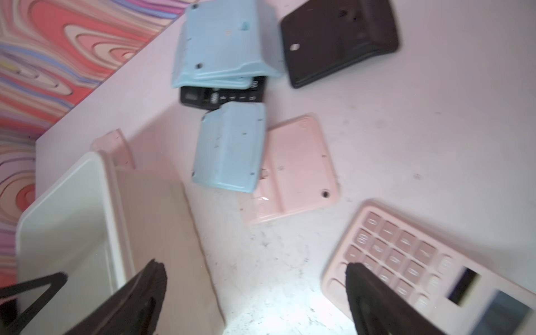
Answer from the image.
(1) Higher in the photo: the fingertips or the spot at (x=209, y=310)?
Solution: the fingertips
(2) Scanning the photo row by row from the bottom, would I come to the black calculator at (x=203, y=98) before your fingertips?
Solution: no
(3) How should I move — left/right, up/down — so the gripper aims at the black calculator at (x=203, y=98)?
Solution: left: 10.1 cm, up: 4.1 cm
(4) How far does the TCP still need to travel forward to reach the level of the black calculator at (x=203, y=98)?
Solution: 28.7 cm
